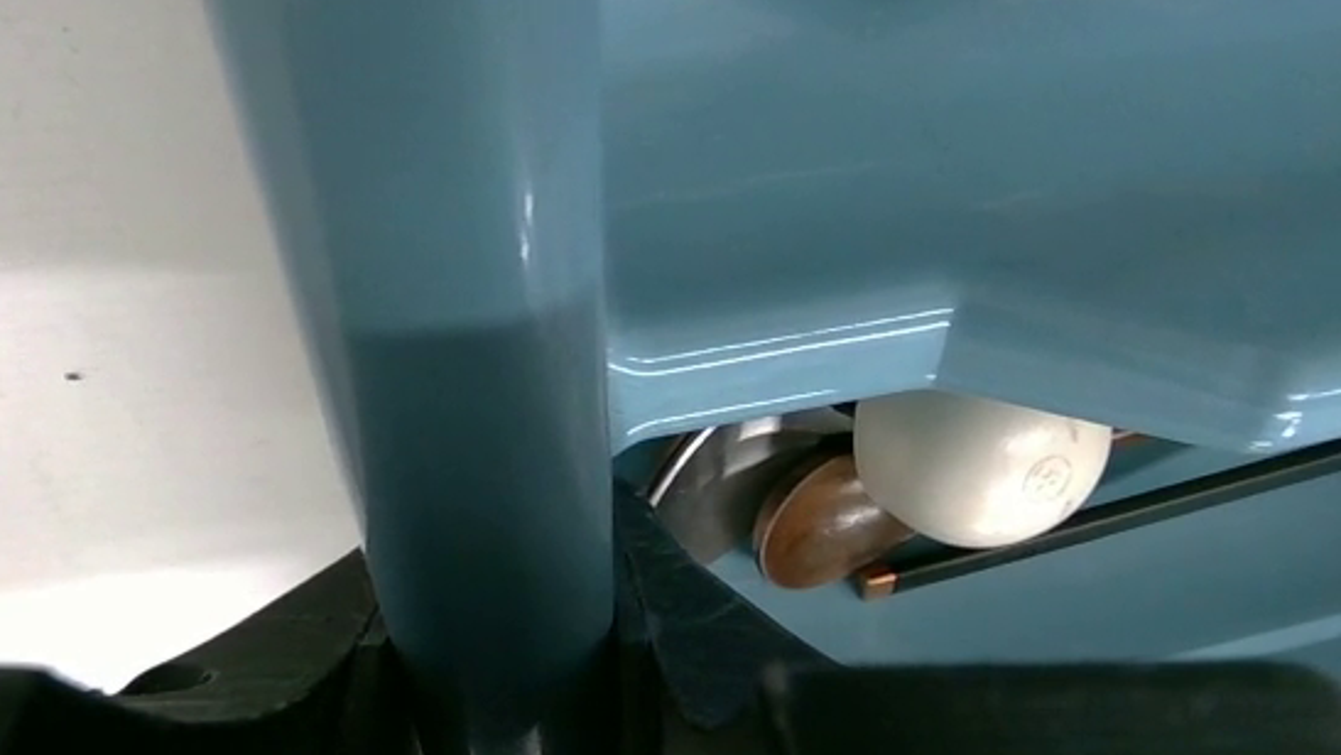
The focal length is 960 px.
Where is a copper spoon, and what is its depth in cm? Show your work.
Pixel: (815, 528)
Opposite edges: (761, 565), (866, 493)
Span in the image = sqrt((866 - 761)^2 + (565 - 493)^2) = 127 px
True span: about 2.6 cm
Depth = focal length * true span / span in the image = 960 * 2.6 / 127 = 19.7 cm
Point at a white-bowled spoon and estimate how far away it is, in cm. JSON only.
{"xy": [979, 464], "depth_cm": 17.7}
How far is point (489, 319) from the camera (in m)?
0.063
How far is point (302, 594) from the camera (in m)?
0.095
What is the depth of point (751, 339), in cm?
14.3
